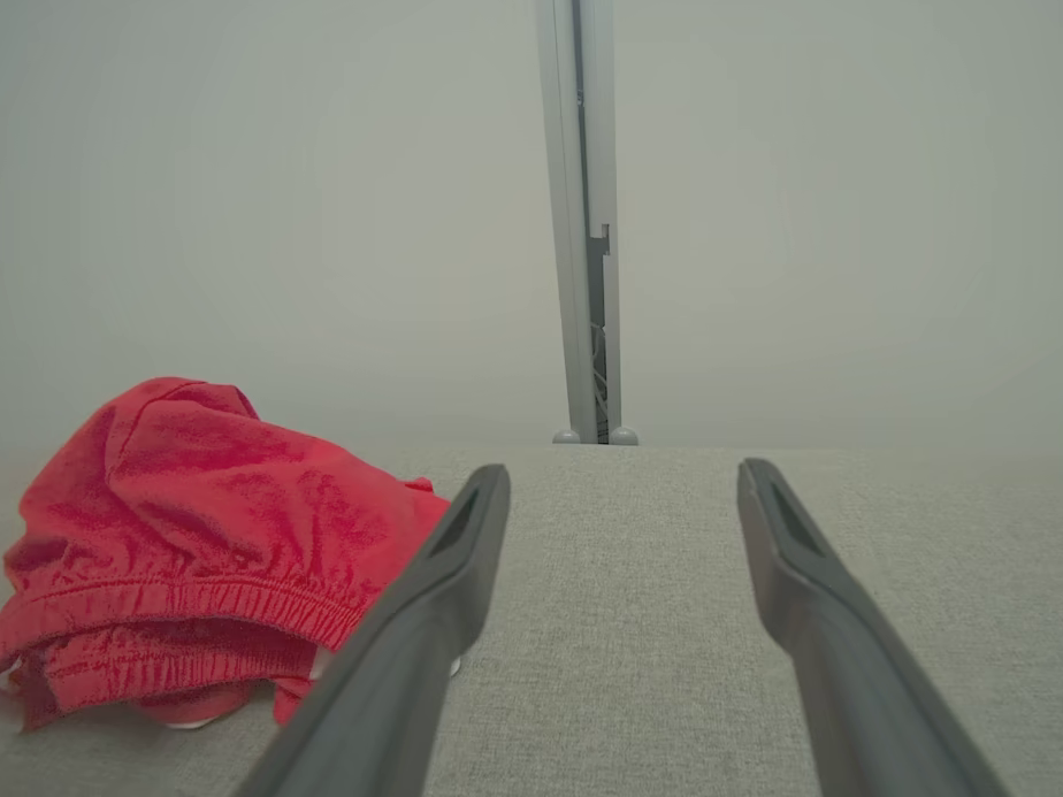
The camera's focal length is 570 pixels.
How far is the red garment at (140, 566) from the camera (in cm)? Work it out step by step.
Real size: about 12.0 cm
Opposite edges: (20, 508), (314, 650)
Apparent size = sqrt((314 - 20)^2 + (650 - 508)^2) = 326 px
Distance = focal length * real size / apparent size = 570 * 12.0 / 326 = 21.0 cm
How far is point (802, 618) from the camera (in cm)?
7.6
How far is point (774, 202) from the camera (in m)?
0.62
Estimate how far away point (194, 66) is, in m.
0.60
